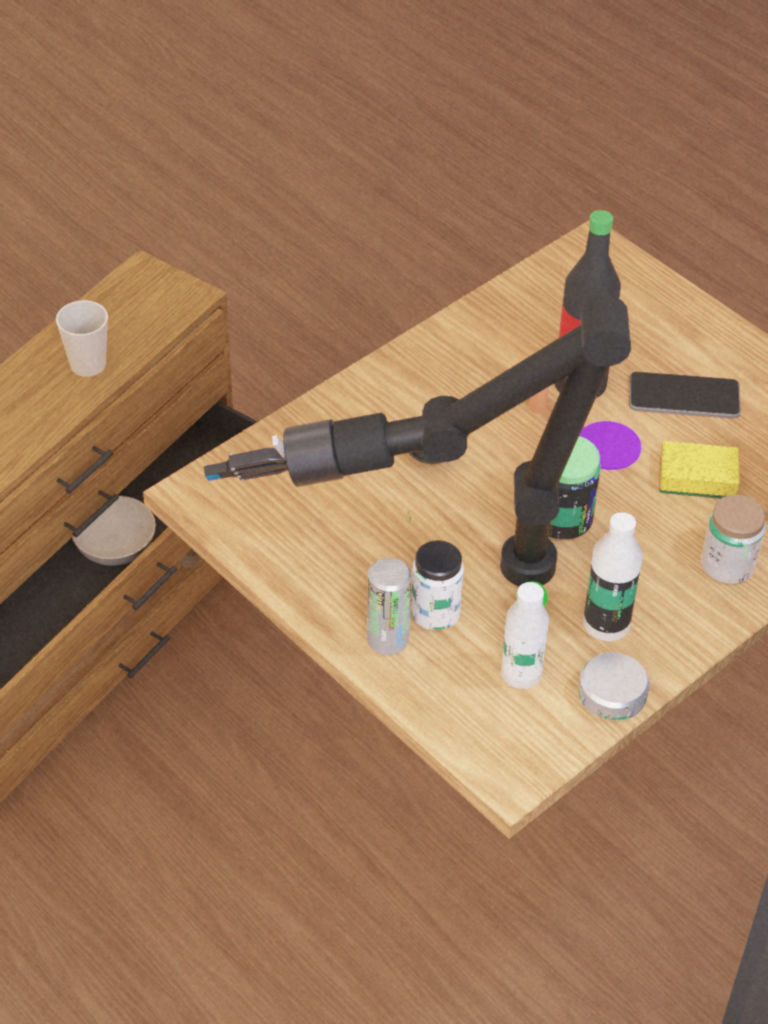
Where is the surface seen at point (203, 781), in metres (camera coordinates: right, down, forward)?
(-0.315, 0.471, 3.426)

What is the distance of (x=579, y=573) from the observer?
8.378 feet

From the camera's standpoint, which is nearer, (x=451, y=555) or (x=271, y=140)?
(x=451, y=555)

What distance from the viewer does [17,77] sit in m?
4.78

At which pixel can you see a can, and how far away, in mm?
(388, 606), 2382 mm

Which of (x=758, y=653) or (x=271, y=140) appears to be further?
(x=271, y=140)

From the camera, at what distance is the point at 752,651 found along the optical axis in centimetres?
363.8

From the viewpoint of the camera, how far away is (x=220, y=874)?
330.2 centimetres

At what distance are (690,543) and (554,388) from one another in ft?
1.09

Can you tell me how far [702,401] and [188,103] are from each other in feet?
7.61

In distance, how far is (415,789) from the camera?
3.42m

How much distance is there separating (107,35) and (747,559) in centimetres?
293.7

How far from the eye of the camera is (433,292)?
4.28 metres

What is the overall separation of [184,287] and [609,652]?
1.33 metres

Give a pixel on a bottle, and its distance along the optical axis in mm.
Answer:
(525, 638), 2354 mm

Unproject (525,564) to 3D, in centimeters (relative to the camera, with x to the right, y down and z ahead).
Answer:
(18.1, 6.7, 251.6)

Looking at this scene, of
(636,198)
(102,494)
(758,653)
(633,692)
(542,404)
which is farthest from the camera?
(636,198)

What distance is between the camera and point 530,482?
2.42 m

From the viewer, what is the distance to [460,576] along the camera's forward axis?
2426 millimetres
